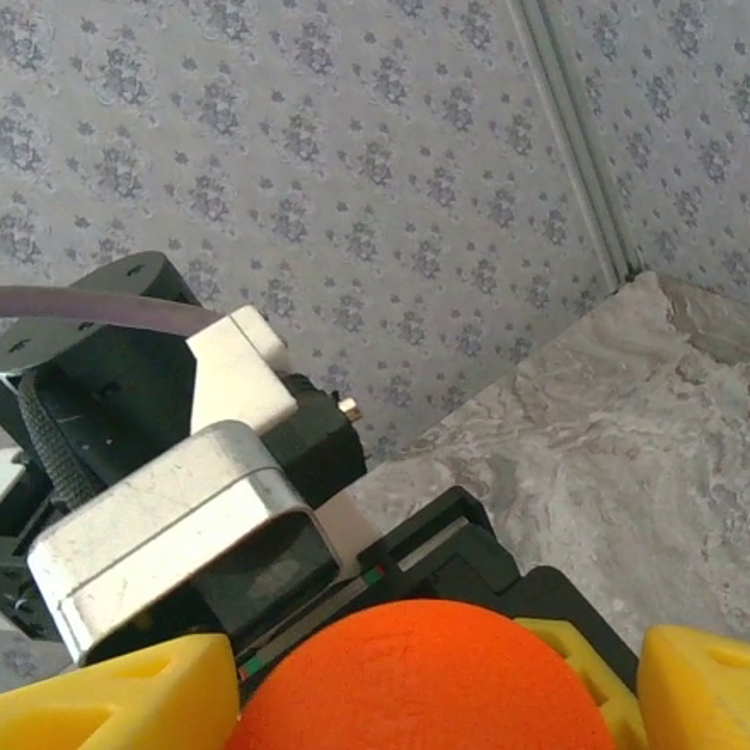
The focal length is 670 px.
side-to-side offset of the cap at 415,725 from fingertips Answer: left 3 millimetres
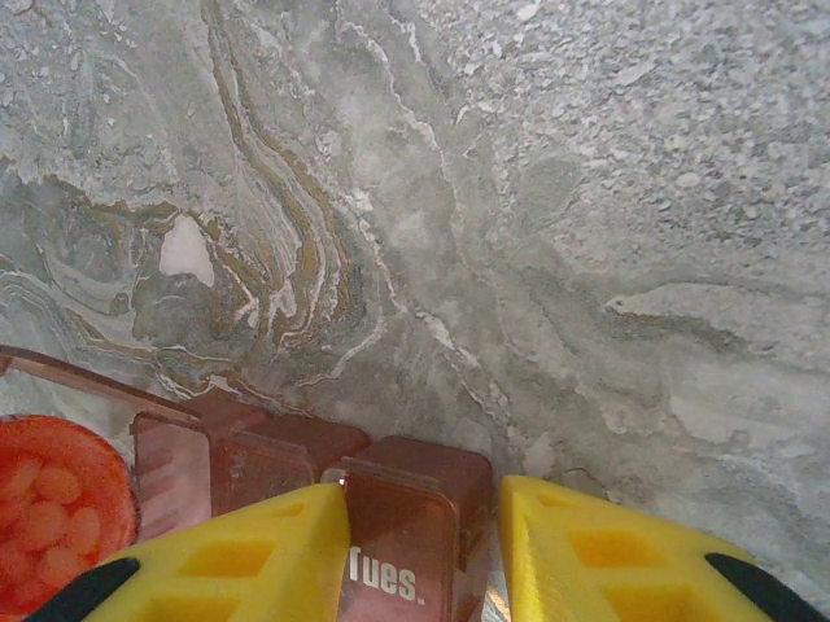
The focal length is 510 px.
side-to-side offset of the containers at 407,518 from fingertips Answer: left 3 millimetres
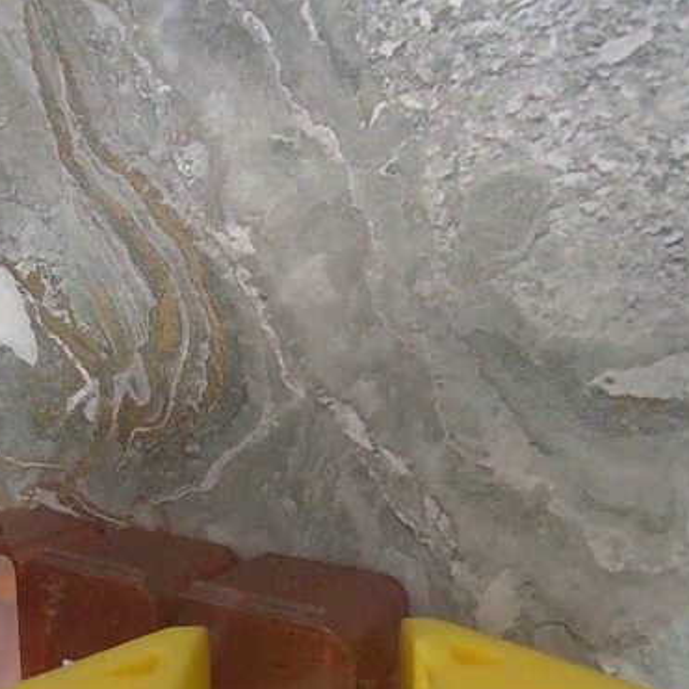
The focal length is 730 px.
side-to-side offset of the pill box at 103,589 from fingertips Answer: left 29 millimetres
